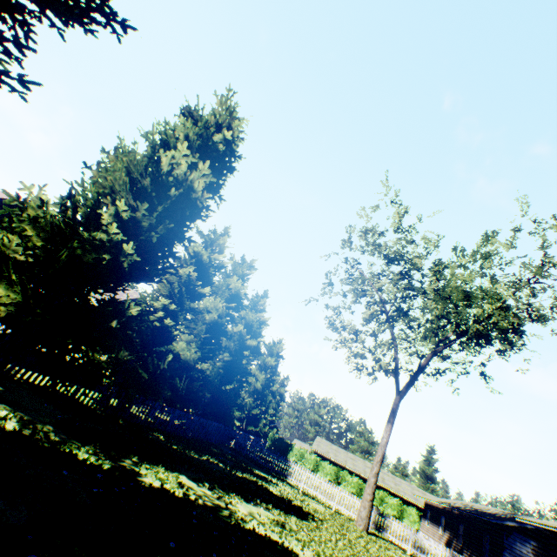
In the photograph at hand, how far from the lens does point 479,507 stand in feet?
93.4

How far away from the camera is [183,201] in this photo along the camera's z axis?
10.2 meters

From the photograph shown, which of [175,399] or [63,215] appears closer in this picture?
[63,215]

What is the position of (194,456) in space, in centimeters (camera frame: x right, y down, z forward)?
(-369, 782, 1224)

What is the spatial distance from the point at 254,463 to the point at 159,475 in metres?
17.0

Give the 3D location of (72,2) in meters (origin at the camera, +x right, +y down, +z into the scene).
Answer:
(-4.55, -6.11, 6.16)

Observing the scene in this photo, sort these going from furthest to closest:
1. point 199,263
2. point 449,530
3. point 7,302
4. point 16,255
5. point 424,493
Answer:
1. point 424,493
2. point 449,530
3. point 199,263
4. point 16,255
5. point 7,302

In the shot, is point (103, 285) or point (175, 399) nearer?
point (103, 285)

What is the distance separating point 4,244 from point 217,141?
7.70 metres

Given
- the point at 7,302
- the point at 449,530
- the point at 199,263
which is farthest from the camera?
the point at 449,530

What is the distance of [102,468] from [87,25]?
408 inches

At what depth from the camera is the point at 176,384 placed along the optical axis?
1644cm

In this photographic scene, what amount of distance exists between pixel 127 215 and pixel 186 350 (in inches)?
381

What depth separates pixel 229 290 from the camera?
66.2 feet

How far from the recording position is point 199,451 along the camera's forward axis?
13.8 metres

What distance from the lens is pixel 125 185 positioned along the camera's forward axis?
9.05 metres

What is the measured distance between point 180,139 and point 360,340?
59.1 ft

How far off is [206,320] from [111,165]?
35.6 feet

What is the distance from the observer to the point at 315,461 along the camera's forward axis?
1657 inches

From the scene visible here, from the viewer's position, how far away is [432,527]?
104ft

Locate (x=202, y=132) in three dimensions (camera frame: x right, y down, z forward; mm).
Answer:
(-3228, -6179, 11805)

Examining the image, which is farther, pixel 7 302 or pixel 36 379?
pixel 36 379

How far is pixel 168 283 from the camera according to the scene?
14.5m
